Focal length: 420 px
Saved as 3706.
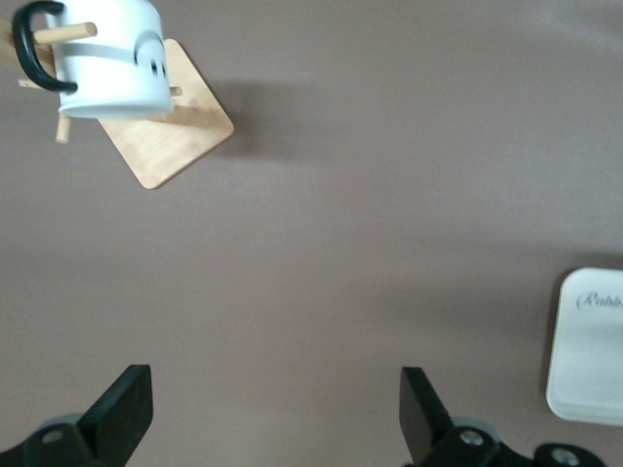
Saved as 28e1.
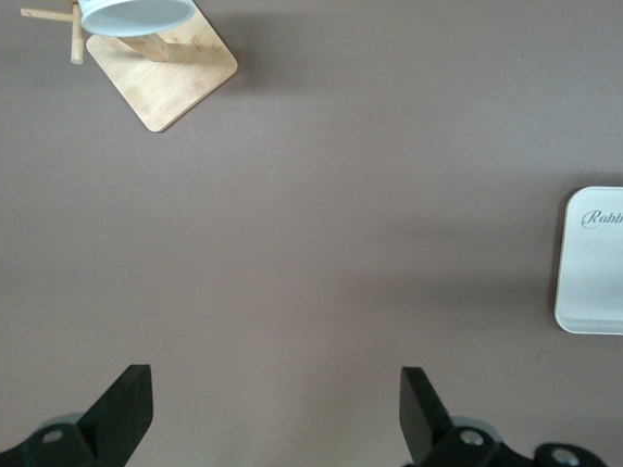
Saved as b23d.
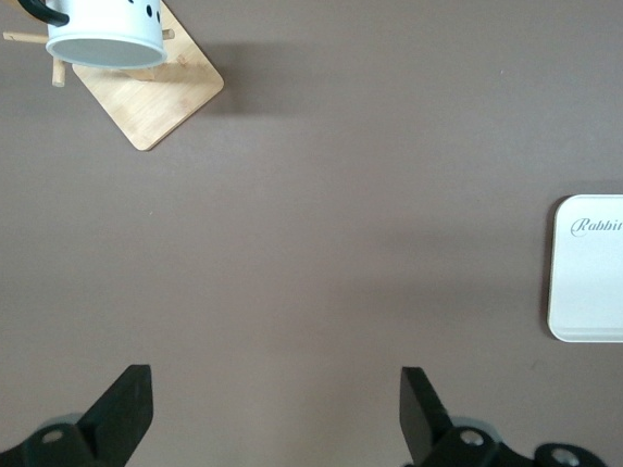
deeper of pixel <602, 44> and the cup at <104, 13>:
pixel <602, 44>
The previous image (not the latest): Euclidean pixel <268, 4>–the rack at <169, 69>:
0.167 m
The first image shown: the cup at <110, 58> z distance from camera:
0.315 m
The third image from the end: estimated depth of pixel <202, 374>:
0.642 m
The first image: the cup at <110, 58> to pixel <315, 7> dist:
0.362 m
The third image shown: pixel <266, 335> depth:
0.645 m
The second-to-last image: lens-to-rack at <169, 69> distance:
0.590 m
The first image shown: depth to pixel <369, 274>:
0.615 m
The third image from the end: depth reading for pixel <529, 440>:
0.627 m
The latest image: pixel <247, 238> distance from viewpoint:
0.626 m
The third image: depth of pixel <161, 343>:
0.646 m
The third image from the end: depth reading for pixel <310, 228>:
0.613 m
